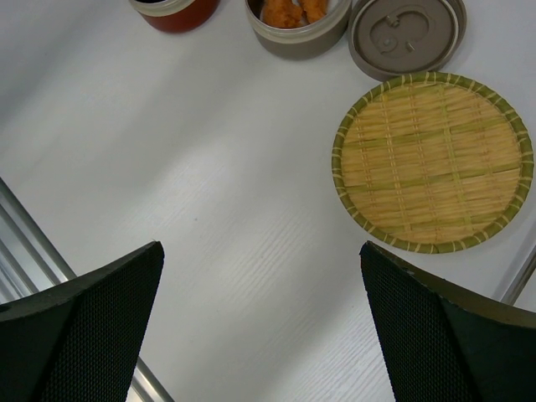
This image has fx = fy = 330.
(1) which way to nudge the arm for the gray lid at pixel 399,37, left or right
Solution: Right
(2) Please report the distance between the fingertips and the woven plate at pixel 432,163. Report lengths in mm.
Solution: Approx. 246 mm
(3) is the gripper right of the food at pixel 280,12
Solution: No
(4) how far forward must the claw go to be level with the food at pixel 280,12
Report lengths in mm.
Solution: Approx. 302 mm
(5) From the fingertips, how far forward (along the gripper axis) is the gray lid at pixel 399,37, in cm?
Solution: Approx. 28.4 cm
